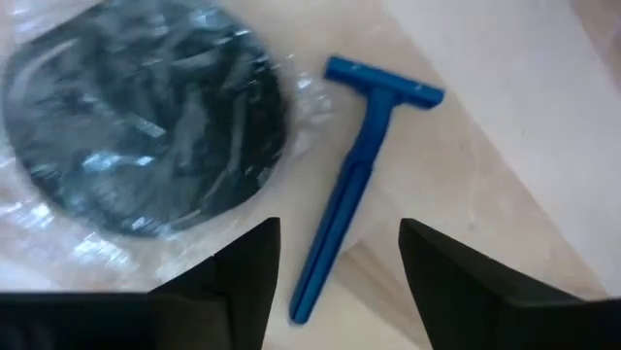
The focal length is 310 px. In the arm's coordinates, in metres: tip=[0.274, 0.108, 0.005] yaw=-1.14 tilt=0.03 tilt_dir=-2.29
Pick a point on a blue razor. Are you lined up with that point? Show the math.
Blue razor: pixel (361, 175)
Where the gripper would land: (338, 218)
Error right in the picture ≈ 0.007 m
Error up in the picture ≈ 0.017 m
Picture right, in the arm's axes = (cos(yaw), sin(yaw)) = (cos(-1.14), sin(-1.14)) = (0.418, -0.909)
Picture up, in the arm's axes = (-sin(yaw), cos(yaw)) = (0.909, 0.418)
Move = error right × picture right + error up × picture up = 0.007 × (0.418, -0.909) + 0.017 × (0.909, 0.418) = (0.018, 0.001) m
Goal = tip + move = (0.274, 0.108) + (0.018, 0.001) = (0.292, 0.109) m
Distance to move = √(0.018² + 0.001²) = 0.018 m
Lined up (within 0.02 m)? 0.018 < 0.02, so yes
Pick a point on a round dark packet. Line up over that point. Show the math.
Round dark packet: pixel (146, 122)
Where the gripper would land: (338, 218)
Error right in the picture ≈ -0.069 m
Error up in the picture ≈ 0.035 m
Picture right, in the arm's axes = (cos(yaw), sin(yaw)) = (cos(-1.14), sin(-1.14)) = (0.418, -0.909)
Picture up, in the arm's axes = (-sin(yaw), cos(yaw)) = (0.909, 0.418)
Move = error right × picture right + error up × picture up = -0.069 × (0.418, -0.909) + 0.035 × (0.909, 0.418) = (0.003, 0.077) m
Goal = tip + move = (0.274, 0.108) + (0.003, 0.077) = (0.277, 0.185) m
Distance to move = √(0.003² + 0.077²) = 0.077 m
Lined up already (within 0.02 m)? 0.077 ≥ 0.02, so no
